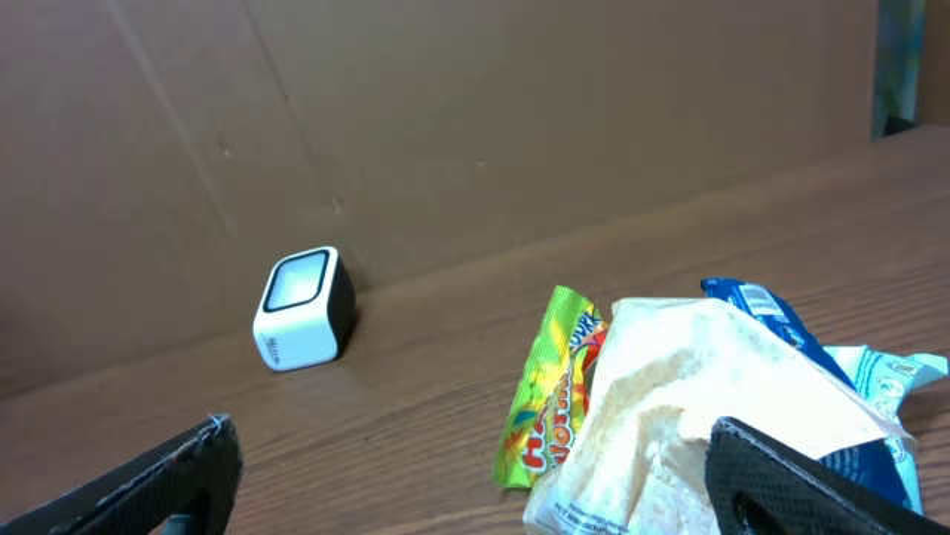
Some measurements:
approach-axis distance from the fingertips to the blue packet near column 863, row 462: 3 inches.
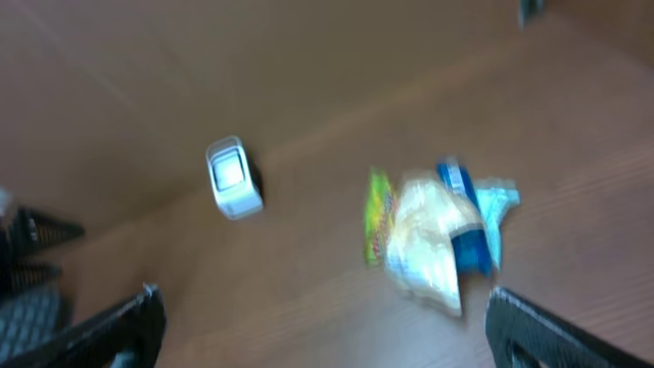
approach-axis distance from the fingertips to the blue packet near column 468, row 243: 12 inches.
